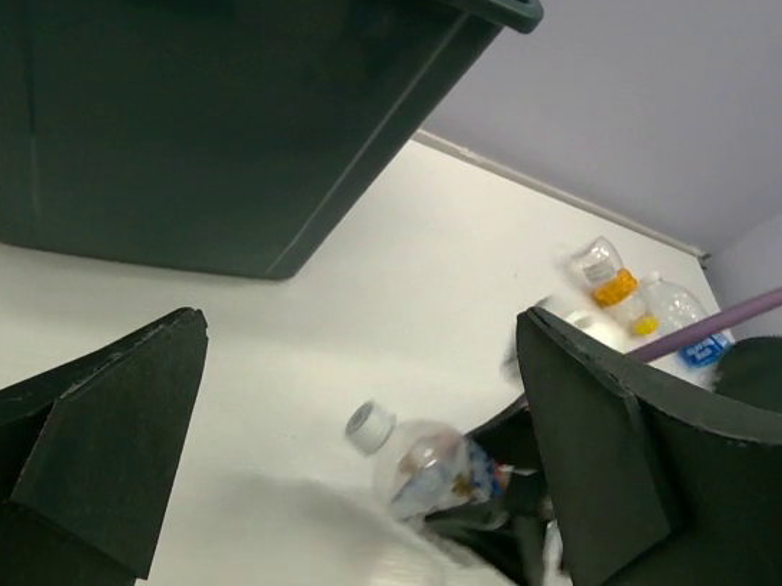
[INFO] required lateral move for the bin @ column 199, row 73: left
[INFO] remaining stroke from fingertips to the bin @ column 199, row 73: 19.1 centimetres
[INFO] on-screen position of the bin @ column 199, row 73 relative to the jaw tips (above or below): above
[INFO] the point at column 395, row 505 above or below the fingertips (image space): below
